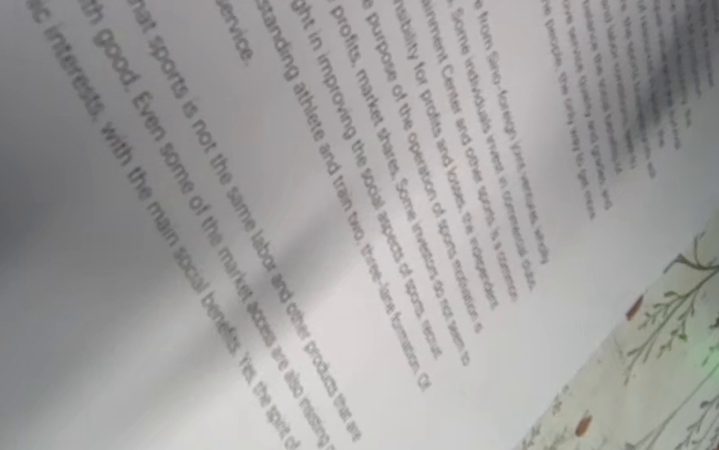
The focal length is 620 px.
Q: Work out which of the spot at <575, 45> and the spot at <165, 30> is closer to the camera.
1. the spot at <575, 45>
2. the spot at <165, 30>
A: 2. the spot at <165, 30>
Q: Depth to the spot at <100, 23>, please.
1. 6in
2. 3in
A: 2. 3in
Q: How far does the camera sit from the spot at <631, 443>?
1. 13in
2. 6in
3. 9in
4. 4in
A: 3. 9in
Q: Compute the depth difference, the spot at <564, 116> minus the spot at <61, 142>.
1. 3in
2. 5in
A: 1. 3in
